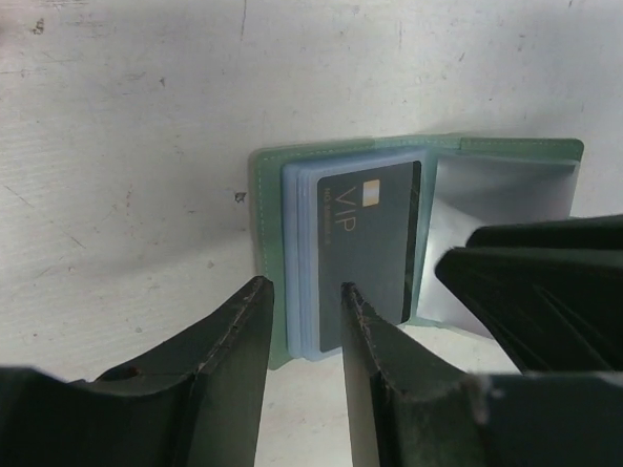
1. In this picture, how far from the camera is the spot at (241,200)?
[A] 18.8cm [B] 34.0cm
A
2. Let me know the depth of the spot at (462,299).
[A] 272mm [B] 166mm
B
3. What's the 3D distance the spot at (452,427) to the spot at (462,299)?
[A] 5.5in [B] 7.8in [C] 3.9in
A
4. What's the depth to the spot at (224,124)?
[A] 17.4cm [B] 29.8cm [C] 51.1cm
A
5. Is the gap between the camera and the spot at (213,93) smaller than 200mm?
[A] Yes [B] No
A
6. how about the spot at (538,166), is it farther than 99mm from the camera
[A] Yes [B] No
A
